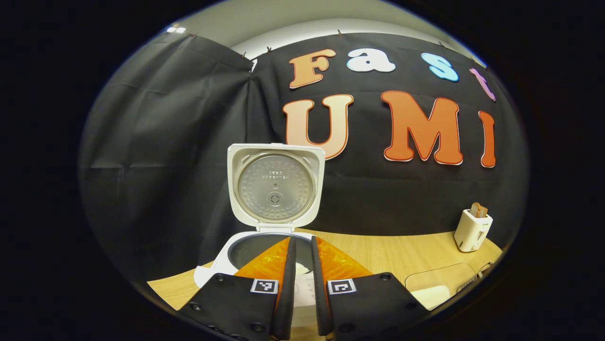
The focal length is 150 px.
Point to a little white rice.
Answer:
(301, 269)

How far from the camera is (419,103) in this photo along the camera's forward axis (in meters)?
0.406

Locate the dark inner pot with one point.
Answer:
(255,248)

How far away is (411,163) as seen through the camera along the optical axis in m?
0.468

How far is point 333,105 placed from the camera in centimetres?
58.1

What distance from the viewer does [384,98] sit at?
473 millimetres

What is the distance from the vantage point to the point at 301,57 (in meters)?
0.654

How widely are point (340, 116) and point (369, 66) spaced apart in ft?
1.144

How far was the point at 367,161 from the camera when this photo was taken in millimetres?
547

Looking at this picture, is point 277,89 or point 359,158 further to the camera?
point 277,89

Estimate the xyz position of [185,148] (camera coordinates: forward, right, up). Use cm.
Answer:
(53.9, -53.5, 12.2)

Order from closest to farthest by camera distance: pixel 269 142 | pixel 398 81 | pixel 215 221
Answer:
pixel 398 81, pixel 215 221, pixel 269 142

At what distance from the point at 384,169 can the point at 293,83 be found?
660 mm

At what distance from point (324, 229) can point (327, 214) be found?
0.102 meters

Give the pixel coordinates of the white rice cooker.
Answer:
(222, 263)

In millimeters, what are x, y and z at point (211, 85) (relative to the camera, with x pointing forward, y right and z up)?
(621, -517, 564)

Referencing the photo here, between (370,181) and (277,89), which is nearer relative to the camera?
(370,181)

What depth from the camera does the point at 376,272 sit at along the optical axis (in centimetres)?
34.3

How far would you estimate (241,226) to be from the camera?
2.492 ft

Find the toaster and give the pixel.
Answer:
[472,230]

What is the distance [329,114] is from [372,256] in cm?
68.0
